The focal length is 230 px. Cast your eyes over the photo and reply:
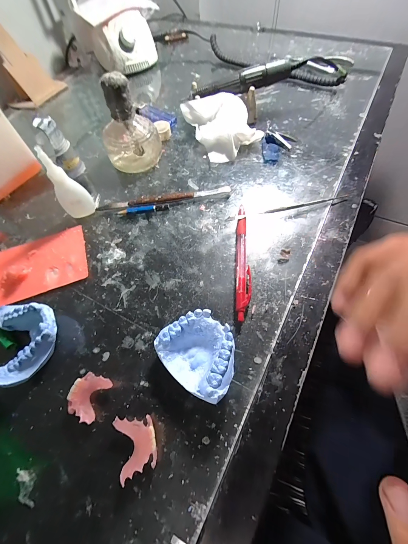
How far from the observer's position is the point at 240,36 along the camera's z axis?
514 millimetres

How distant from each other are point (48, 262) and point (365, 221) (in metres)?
1.00

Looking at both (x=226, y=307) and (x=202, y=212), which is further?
(x=202, y=212)

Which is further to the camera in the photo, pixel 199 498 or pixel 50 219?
pixel 50 219

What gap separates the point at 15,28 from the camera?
0.45 metres

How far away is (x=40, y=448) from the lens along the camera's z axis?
0.619ft

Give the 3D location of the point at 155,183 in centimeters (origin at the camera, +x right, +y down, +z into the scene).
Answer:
(-6.7, -12.3, 32.4)

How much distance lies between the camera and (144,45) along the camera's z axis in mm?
451

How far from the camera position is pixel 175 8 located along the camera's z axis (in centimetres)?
60.2

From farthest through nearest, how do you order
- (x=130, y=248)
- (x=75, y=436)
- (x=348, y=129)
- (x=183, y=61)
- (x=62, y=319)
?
(x=183, y=61) → (x=348, y=129) → (x=130, y=248) → (x=62, y=319) → (x=75, y=436)

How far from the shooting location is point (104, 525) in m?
0.17

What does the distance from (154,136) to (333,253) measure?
0.887ft

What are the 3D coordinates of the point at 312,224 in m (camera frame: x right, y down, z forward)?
(0.127, -0.055, 0.272)

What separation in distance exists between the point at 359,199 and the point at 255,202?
0.13 m

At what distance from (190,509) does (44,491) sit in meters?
0.11

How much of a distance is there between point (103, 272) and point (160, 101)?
0.34 meters

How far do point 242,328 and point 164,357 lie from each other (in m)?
0.08

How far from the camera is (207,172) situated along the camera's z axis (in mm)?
325

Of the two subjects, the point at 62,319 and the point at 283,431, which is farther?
the point at 62,319

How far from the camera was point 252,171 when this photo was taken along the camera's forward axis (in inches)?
12.63

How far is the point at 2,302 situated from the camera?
248 millimetres

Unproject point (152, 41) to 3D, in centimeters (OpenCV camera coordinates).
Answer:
(-10.3, -45.5, 46.0)

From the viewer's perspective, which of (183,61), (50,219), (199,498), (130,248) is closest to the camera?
(199,498)
